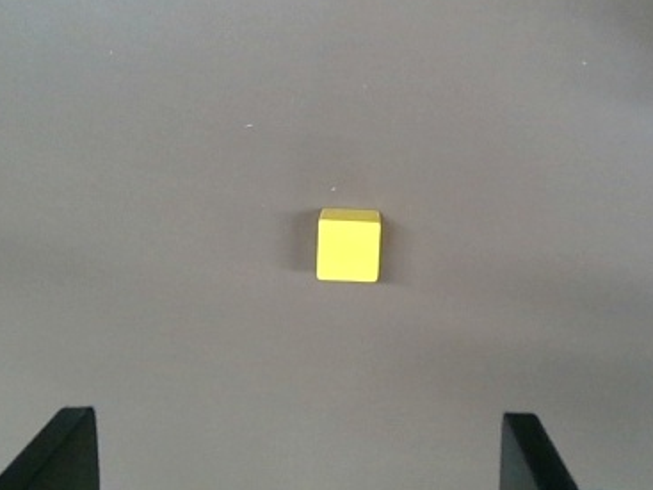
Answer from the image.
pixel x=15, y=326 observed depth ... 25.5 inches.
sensor-to-pixel x=643, y=487 distance ... 25.6 inches.
distance camera to pixel x=340, y=195 ... 23.5 inches.
pixel x=164, y=139 distance from lens ... 23.4 inches.
pixel x=193, y=269 depth estimate ... 24.5 inches.
pixel x=570, y=97 observed depth ... 22.2 inches.
distance camera to pixel x=370, y=227 ... 21.7 inches.
